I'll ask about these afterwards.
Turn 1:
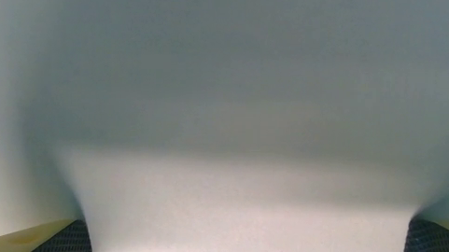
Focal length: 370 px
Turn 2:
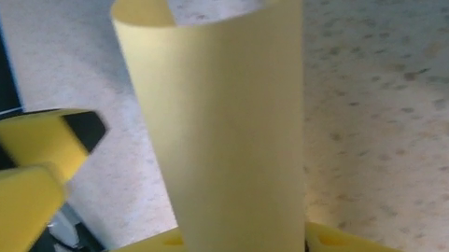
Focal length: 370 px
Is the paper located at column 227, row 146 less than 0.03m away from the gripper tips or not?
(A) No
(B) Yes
(A)
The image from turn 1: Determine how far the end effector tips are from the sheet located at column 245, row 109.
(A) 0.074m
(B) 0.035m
(B)
